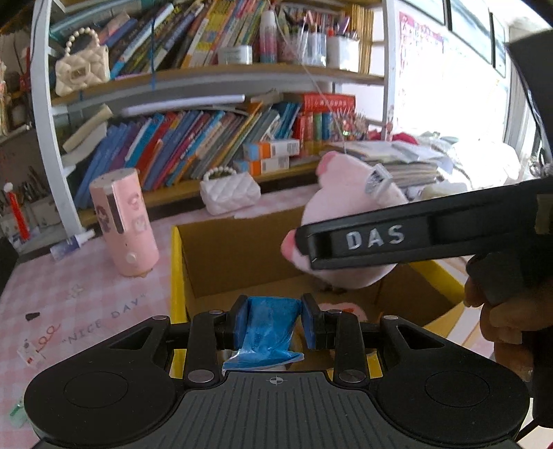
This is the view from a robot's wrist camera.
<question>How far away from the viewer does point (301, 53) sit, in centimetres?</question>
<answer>51.6</answer>
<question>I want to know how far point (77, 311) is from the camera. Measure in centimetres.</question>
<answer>30.5</answer>
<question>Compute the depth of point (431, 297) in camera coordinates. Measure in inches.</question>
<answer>8.7</answer>
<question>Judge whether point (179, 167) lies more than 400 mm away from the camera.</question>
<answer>Yes.</answer>
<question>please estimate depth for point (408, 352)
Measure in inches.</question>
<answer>2.6</answer>
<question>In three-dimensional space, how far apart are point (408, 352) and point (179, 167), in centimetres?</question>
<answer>65.3</answer>
